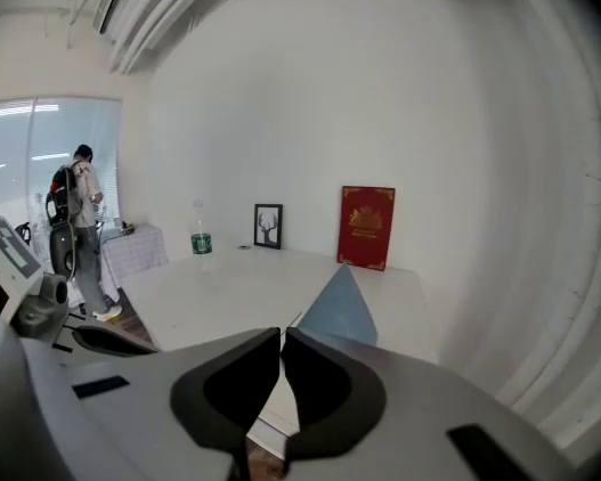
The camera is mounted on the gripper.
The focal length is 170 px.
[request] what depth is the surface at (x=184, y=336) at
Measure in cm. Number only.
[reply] 23.2
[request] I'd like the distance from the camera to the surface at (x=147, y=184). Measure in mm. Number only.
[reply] 1443
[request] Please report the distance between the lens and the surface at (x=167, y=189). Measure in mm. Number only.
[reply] 1219
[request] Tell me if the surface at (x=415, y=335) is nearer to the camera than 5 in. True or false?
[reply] false
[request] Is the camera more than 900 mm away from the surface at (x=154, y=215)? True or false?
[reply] true
